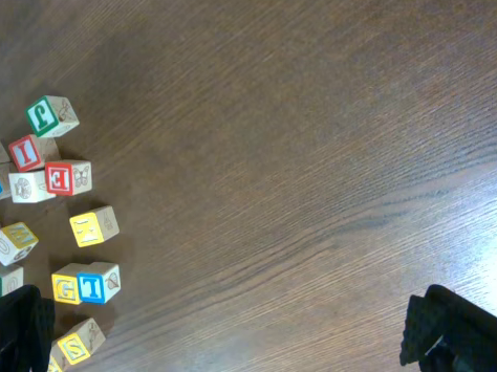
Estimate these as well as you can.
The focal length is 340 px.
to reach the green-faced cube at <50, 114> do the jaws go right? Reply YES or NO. NO.
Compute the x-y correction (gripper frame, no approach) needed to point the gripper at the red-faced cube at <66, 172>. Left 139 millimeters, down 53 millimeters.
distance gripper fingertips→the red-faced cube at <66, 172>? Approximately 268 millimeters.
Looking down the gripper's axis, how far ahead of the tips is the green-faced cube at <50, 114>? Approximately 239 millimeters.
